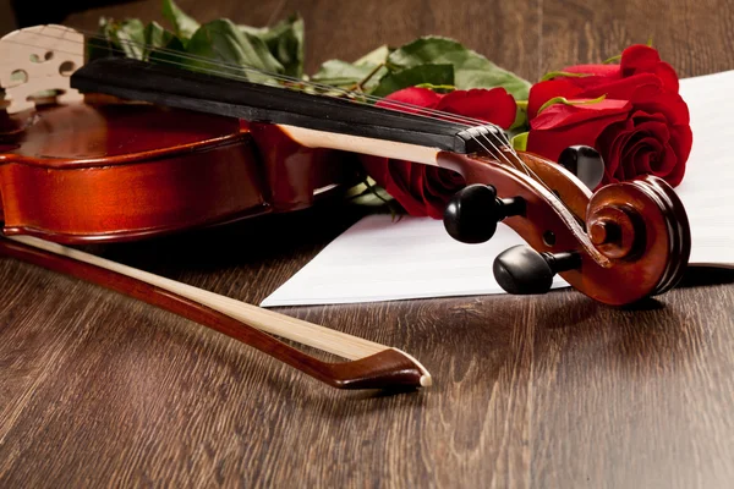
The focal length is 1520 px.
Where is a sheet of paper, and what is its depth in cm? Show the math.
Position in the image: (710, 168)
Opposite edges: (710, 75), (710, 263)
Span in pixels = 263 - 75 = 188 px
True span: about 8.9 cm
Depth = focal length * true span / span in pixels = 1520 * 8.9 / 188 = 72.0 cm
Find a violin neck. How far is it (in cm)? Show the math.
Position in the image: (277, 109)
Opposite edges: (75, 72), (478, 149)
Span in pixels = sqrt((478 - 75)^2 + (149 - 72)^2) = 410 px
True span: about 18.8 cm
Depth = focal length * true span / span in pixels = 1520 * 18.8 / 410 = 69.7 cm
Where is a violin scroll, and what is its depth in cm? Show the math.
Position in the image: (575, 229)
Opposite edges: (455, 197), (688, 258)
Span in pixels = sqrt((688 - 455)^2 + (258 - 197)^2) = 241 px
True span: about 9.1 cm
Depth = focal length * true span / span in pixels = 1520 * 9.1 / 241 = 57.4 cm
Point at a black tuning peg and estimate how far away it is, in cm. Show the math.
Position in the image: (531, 269)
Opposite edges: (494, 274), (580, 262)
Span in pixels = sqrt((580 - 494)^2 + (274 - 262)^2) = 87 px
True span: about 3.2 cm
Depth = focal length * true span / span in pixels = 1520 * 3.2 / 87 = 55.9 cm
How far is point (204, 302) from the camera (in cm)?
64.0
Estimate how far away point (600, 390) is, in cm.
56.0
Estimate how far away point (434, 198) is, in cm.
71.0
